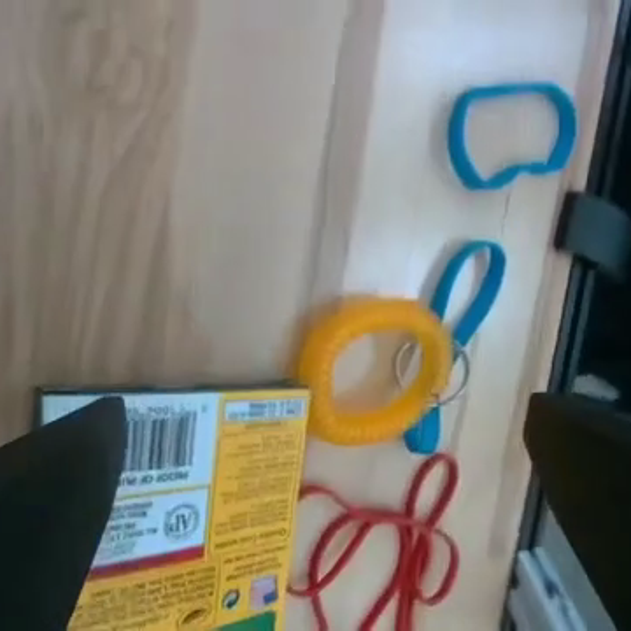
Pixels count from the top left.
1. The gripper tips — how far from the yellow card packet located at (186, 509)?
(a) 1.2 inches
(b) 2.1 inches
(b) 2.1 inches
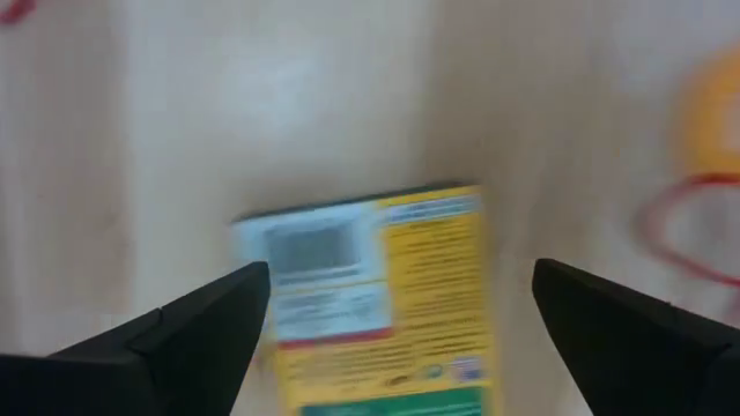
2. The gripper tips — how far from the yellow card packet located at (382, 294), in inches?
0.4 inches
